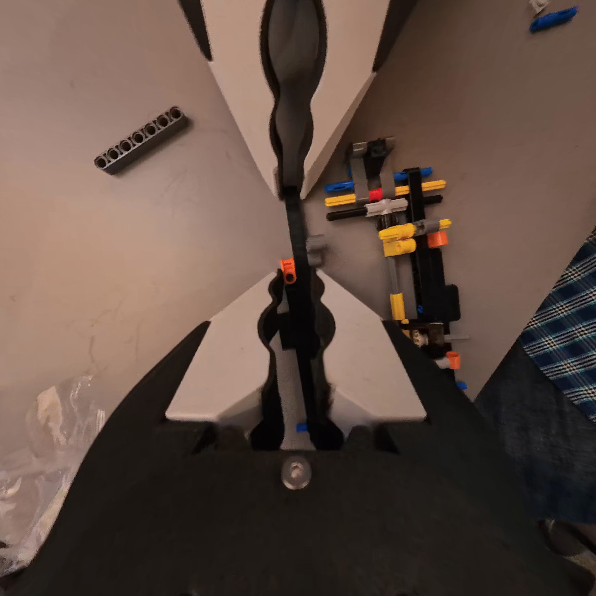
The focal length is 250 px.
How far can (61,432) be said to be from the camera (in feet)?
0.514

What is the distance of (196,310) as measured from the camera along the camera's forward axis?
0.155 m

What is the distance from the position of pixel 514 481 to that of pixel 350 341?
0.049 m

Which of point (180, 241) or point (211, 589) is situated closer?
point (211, 589)

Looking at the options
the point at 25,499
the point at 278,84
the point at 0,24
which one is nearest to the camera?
the point at 278,84

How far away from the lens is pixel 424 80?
0.148 metres

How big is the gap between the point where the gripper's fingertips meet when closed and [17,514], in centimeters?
23.4

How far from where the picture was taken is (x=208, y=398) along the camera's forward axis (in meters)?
0.067

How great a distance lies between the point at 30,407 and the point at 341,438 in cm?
19.5

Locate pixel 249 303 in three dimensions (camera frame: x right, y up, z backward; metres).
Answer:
(-0.020, -0.002, -0.104)

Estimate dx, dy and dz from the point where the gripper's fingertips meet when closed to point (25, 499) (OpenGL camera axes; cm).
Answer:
(-17.2, -14.3, -0.6)

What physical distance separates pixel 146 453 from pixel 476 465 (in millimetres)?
72

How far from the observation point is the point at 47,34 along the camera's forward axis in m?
0.134

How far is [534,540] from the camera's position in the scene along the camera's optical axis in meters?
0.044

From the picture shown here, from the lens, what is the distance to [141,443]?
5.8 centimetres

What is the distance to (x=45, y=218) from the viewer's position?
0.473 feet

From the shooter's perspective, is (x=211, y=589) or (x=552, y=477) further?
(x=552, y=477)

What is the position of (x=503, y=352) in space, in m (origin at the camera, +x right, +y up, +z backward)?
(0.138, -0.037, -0.168)

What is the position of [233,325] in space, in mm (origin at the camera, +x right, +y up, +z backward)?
(-24, -10, -92)

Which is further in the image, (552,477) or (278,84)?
(552,477)

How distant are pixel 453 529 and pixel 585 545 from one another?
1.705 meters

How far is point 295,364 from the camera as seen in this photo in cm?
16.2

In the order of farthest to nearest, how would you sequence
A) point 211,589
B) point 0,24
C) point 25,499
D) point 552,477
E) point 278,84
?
point 552,477, point 25,499, point 0,24, point 278,84, point 211,589

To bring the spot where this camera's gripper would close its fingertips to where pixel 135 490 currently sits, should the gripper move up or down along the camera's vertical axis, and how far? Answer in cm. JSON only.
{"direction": "down", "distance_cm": 5.1}

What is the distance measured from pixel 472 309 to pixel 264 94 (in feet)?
0.555

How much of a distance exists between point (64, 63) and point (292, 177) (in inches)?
5.39

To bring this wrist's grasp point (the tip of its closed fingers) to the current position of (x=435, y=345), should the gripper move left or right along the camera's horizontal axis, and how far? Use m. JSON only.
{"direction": "right", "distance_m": 0.082}
